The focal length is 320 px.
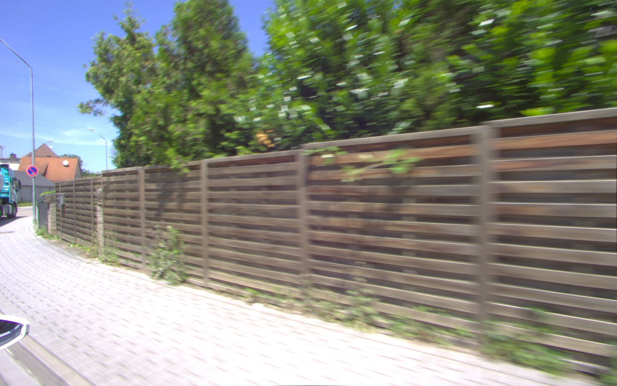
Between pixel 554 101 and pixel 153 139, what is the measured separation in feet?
17.2

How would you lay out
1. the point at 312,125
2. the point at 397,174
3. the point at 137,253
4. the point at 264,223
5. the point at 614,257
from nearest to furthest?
1. the point at 614,257
2. the point at 397,174
3. the point at 264,223
4. the point at 312,125
5. the point at 137,253

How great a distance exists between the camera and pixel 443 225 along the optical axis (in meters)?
2.72

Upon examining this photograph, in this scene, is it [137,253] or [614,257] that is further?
[137,253]

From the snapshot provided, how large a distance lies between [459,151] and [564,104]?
1294mm

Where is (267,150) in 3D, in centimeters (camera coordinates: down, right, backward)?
(-65, -58, -441)

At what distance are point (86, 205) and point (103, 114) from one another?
11.5 ft

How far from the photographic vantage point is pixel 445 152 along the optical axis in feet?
8.78

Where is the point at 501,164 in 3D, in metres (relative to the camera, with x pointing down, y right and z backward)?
(-0.25, 1.49, -2.45)

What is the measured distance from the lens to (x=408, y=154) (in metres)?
2.87

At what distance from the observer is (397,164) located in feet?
9.56

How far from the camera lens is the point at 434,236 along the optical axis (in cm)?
279

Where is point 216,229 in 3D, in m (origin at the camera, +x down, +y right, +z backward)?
(0.42, -1.30, -4.46)

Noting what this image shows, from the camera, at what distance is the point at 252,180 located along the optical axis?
4003mm

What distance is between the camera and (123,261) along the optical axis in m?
6.19

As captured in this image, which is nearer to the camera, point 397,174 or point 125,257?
point 397,174

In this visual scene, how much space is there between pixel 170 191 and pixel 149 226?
861mm

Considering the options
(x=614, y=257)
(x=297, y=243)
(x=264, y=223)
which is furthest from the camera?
(x=264, y=223)

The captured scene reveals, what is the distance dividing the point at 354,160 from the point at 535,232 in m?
1.59

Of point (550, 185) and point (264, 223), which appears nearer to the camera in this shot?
point (550, 185)

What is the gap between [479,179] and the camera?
253 cm

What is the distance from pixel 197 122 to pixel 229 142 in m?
0.53

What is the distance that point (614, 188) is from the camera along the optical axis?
2.10 metres
